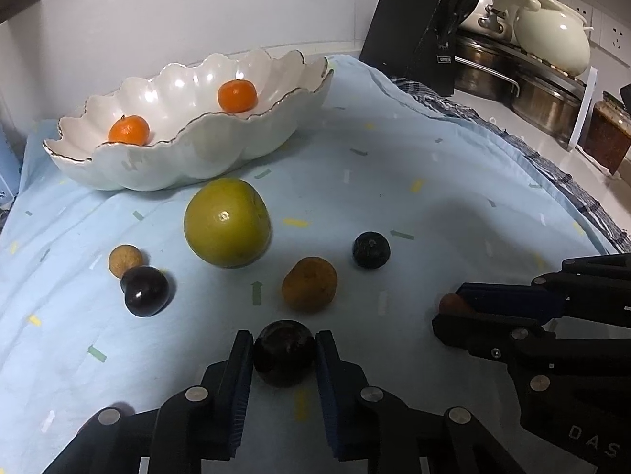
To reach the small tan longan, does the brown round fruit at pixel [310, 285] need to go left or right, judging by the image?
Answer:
left
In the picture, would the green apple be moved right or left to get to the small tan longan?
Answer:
left
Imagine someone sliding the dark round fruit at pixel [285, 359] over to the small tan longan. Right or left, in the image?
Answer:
left
